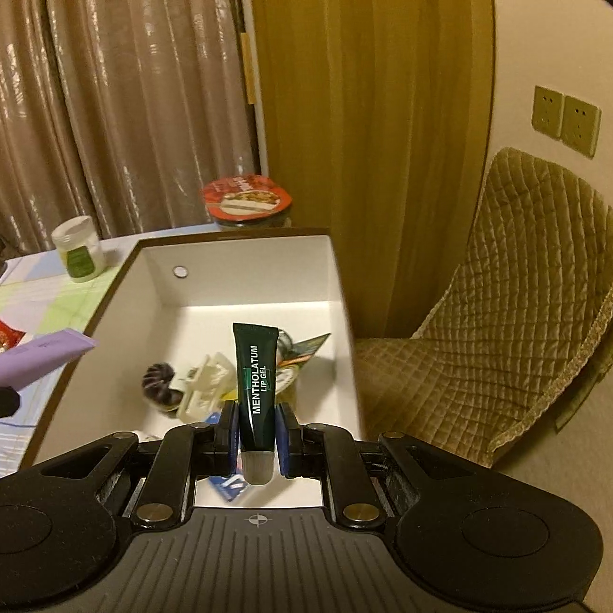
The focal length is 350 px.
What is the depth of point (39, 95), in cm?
107.2
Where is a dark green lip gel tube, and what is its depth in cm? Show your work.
Position in the image: (254, 341)
Edge pixels: (255, 325), (255, 484)
Size in pixels = 484 − 325 = 159 px
Actual size ≈ 6.0 cm
Depth = focal length × actual size / size in pixels = 350 × 6.0 / 159 = 13.2 cm
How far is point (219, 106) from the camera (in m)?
1.217
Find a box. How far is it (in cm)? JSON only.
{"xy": [176, 299], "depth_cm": 48.9}
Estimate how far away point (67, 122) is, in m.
1.178
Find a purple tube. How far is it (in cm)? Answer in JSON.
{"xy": [21, 365], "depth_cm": 18.8}
